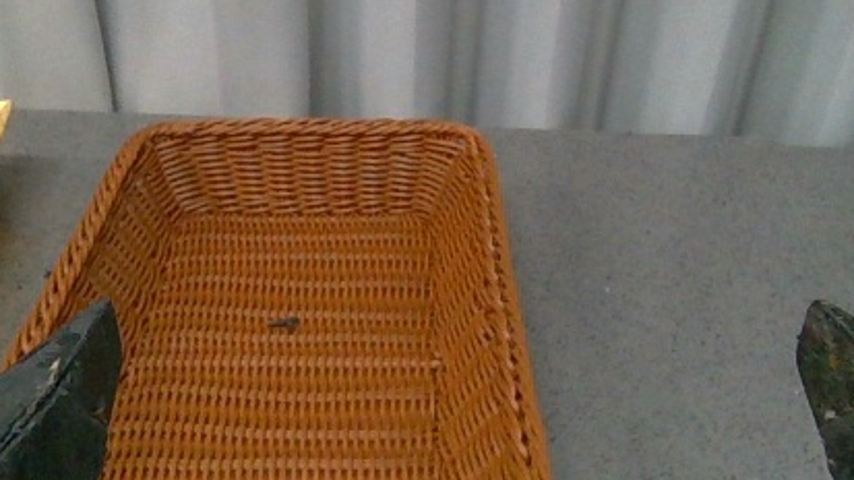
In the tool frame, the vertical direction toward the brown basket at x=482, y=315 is down.
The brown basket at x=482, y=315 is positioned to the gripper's right.
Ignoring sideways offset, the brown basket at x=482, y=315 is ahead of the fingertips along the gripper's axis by 9.7 in.
